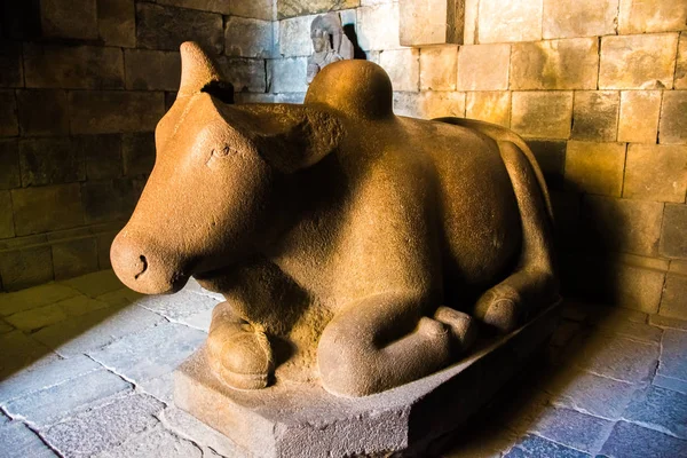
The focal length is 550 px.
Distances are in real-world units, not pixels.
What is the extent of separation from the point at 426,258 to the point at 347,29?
3439mm

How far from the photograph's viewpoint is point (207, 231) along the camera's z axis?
4.92 ft

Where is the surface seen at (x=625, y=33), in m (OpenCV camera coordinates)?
(1.63, -1.13, 3.18)

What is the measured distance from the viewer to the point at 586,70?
335cm

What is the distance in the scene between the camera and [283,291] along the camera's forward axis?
1793mm

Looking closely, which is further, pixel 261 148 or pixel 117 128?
pixel 117 128

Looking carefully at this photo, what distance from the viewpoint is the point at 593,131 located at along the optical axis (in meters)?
3.38

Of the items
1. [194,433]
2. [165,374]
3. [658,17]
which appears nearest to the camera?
[194,433]

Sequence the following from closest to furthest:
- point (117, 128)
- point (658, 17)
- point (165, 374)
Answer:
point (165, 374) < point (658, 17) < point (117, 128)

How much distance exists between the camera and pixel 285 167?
160 centimetres

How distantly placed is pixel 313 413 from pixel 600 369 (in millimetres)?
1606

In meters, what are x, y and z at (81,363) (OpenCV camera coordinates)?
(-1.26, 0.65, 2.65)

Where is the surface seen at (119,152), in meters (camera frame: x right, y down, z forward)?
(-1.74, -0.59, 4.29)

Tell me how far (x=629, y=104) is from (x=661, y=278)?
3.37ft

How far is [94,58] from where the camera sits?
4.06 metres

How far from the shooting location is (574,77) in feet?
11.2

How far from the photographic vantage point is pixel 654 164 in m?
3.17

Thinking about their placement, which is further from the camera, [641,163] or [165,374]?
[641,163]

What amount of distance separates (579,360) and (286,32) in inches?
157

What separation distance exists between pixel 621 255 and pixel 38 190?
391cm

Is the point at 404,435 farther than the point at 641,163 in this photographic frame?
No

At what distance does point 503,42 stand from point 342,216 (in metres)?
2.50

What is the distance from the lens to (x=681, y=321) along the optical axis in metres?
3.14
